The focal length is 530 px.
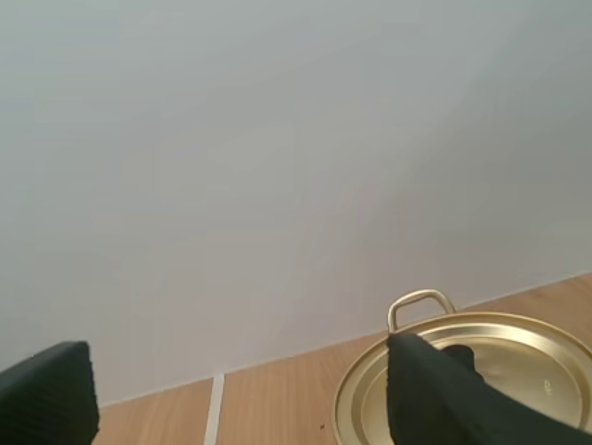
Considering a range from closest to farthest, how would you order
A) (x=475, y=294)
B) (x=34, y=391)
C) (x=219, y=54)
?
(x=34, y=391) < (x=219, y=54) < (x=475, y=294)

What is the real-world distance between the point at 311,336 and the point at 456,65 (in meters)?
0.298

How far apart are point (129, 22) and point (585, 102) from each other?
0.399m

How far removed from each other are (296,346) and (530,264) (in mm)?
255

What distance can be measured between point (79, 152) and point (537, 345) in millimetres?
406

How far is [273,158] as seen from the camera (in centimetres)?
48.0

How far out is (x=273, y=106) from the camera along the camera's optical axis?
1.514 feet

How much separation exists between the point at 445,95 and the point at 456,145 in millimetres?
47

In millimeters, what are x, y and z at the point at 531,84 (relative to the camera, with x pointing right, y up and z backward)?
(206, 121, -461)

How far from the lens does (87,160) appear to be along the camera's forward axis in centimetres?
47.7

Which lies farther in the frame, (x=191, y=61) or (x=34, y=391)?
(x=191, y=61)

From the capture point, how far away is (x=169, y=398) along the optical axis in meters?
0.557

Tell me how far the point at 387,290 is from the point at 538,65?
0.811ft

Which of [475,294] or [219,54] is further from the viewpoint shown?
[475,294]

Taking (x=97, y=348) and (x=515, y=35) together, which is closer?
(x=515, y=35)

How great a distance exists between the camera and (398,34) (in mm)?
441

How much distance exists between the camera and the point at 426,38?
1.455 ft

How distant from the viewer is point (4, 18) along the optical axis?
429 millimetres

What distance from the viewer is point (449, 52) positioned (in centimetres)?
44.8

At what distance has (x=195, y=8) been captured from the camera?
0.430 metres

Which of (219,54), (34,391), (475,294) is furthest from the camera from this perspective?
(475,294)

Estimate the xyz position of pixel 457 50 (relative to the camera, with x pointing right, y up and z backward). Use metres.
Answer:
(0.137, 0.145, -0.448)

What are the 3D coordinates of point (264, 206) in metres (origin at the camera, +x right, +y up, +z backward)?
(-0.030, 0.015, -0.496)
